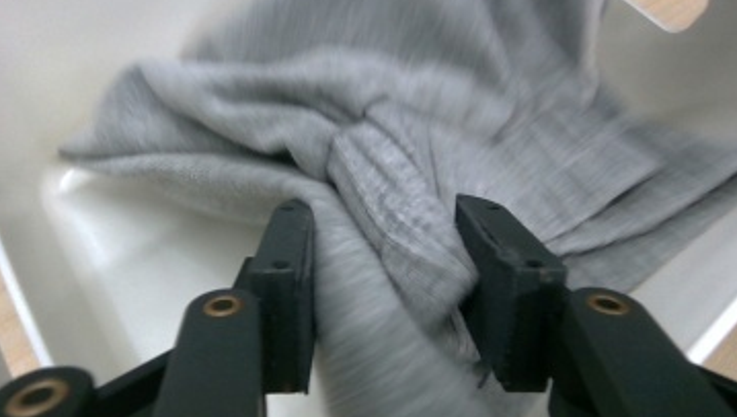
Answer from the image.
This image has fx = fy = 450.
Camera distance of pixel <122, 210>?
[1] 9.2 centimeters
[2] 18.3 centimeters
2
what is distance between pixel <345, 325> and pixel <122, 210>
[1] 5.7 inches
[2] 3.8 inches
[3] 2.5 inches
1
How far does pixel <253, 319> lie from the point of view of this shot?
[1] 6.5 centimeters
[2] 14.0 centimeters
1
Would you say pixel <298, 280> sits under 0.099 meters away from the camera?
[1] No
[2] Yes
2
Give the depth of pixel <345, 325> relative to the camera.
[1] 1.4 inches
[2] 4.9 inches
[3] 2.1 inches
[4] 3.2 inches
4
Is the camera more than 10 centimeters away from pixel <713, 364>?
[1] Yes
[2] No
1
